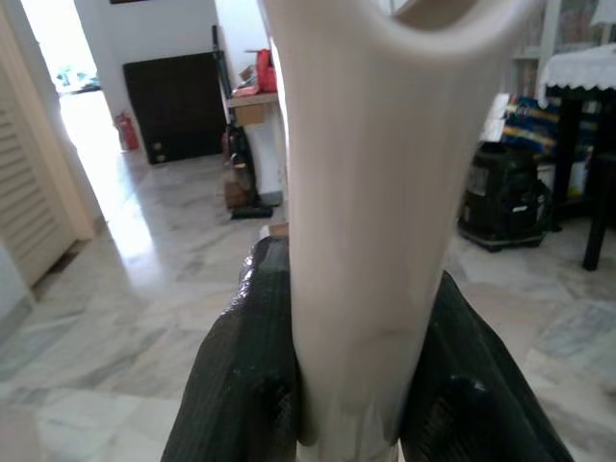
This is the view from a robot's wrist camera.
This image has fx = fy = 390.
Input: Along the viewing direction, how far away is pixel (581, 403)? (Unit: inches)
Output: 38.2
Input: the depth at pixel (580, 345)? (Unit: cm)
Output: 111.5
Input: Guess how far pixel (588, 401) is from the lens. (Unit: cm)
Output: 97.0
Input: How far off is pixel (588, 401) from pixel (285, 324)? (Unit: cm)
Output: 121.1
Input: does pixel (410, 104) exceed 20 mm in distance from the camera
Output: Yes
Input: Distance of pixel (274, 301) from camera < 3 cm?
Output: No
